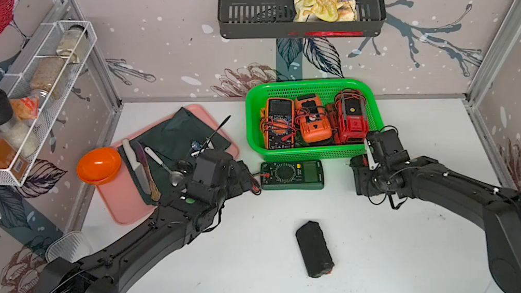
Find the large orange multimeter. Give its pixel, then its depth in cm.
(314, 124), 104.7 cm
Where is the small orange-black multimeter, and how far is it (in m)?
(277, 116), 1.068 m
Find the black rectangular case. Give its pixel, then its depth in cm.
(318, 259), 87.0 cm
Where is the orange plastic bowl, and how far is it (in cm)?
(99, 165), 101.5 cm
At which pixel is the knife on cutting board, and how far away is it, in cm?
(137, 157), 108.2 cm
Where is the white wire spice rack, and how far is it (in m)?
(20, 109), 0.695 m
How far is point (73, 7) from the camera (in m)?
1.001
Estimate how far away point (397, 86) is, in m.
1.247
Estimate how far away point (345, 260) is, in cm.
88.6
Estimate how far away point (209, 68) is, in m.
1.201
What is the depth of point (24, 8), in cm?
86.3
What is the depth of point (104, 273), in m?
0.457
